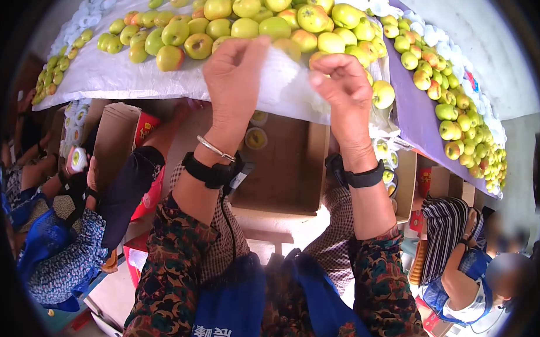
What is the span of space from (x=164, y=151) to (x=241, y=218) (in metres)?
0.421

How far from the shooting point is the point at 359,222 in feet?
0.910

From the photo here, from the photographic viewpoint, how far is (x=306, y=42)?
0.311 meters

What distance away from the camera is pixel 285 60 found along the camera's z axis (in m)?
0.198

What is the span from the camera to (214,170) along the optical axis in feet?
0.734

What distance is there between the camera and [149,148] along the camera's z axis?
0.511 metres

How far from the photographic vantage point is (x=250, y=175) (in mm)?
753

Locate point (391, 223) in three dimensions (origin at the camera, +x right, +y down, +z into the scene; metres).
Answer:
(0.204, 0.091, 0.241)

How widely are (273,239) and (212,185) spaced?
0.597m

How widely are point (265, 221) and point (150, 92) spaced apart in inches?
25.44

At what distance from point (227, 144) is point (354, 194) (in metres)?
0.210

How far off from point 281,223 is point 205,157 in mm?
616

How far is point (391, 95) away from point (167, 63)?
1.685 feet

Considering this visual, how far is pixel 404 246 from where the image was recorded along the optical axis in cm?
73.1

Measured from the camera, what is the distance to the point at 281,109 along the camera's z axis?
0.343 metres

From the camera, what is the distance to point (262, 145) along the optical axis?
70.0 centimetres

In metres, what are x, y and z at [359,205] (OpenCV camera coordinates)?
(0.148, 0.060, 0.265)

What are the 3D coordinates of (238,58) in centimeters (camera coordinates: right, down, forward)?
(-4.1, -14.2, 19.7)
